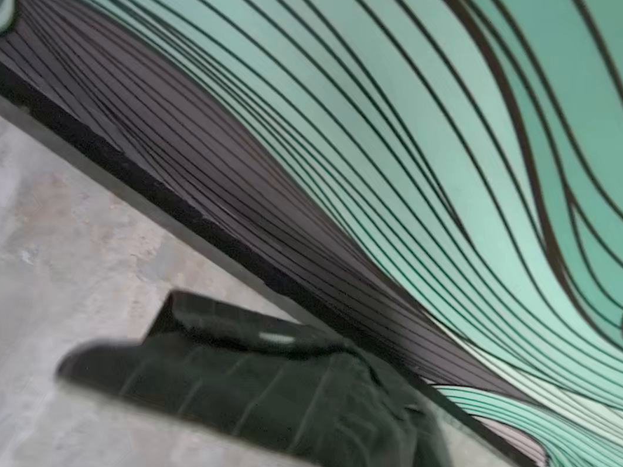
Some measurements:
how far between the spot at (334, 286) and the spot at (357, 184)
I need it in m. 0.090
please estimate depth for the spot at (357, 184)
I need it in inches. 6.8
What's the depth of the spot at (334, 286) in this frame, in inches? 9.7
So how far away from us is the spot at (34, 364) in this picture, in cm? 19.8
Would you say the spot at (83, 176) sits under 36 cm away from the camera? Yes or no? Yes
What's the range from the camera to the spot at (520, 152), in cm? 12.1
